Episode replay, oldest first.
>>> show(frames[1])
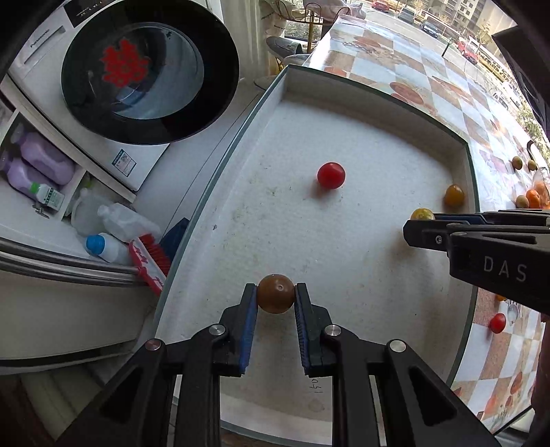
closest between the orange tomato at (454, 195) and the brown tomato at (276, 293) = brown tomato
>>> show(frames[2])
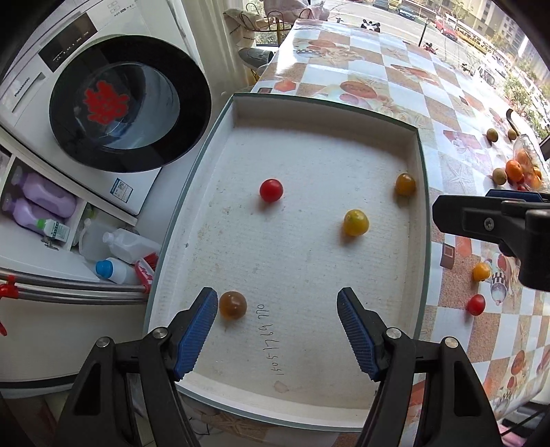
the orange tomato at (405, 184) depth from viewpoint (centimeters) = 17.1
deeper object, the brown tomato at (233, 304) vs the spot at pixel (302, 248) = spot at pixel (302, 248)
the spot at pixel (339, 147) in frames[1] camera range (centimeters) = 16.8
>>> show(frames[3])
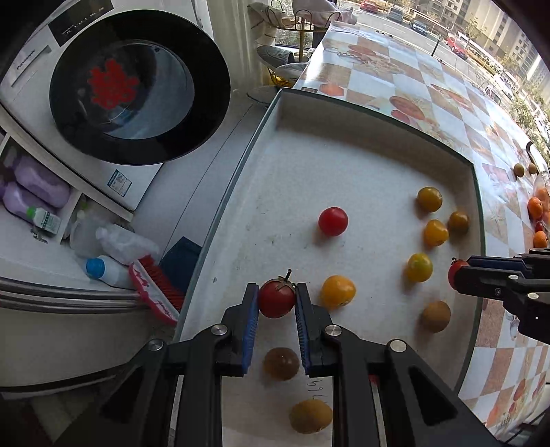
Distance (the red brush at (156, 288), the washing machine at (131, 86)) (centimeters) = 50.8
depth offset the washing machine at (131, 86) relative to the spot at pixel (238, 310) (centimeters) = 18.3
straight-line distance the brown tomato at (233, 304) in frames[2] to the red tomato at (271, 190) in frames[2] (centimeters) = 9.6
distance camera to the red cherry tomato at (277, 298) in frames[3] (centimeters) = 10.8
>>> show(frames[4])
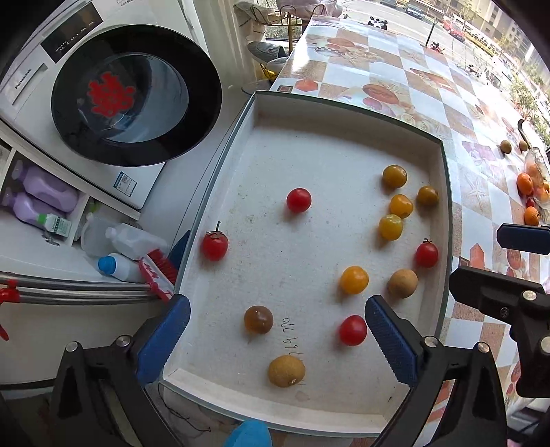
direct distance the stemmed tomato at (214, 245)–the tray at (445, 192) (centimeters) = 21.4
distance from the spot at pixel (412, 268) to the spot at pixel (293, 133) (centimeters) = 17.7
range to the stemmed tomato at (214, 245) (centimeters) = 16.4
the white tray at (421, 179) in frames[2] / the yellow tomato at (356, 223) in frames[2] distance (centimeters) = 8.4
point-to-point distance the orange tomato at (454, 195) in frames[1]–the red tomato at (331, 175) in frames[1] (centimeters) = 12.7
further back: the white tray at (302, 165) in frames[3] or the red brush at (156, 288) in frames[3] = red brush
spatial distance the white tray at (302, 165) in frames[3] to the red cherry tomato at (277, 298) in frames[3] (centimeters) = 11.2
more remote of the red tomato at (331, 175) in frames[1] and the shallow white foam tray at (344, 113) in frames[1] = shallow white foam tray
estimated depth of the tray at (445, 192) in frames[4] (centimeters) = 15.1
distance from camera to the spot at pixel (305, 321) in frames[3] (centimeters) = 8.7
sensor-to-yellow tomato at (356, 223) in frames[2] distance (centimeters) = 16.0
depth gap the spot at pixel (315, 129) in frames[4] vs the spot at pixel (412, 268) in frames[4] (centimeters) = 4.1
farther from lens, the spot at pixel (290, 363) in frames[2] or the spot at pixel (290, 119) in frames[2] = spot at pixel (290, 119) in frames[2]
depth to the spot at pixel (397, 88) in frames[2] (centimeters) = 23.2
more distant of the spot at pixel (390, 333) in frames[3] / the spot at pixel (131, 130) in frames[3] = spot at pixel (131, 130) in frames[3]
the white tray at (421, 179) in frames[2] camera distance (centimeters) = 16.0
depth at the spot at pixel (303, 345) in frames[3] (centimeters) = 7.7
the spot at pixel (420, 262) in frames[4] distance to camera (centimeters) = 15.5
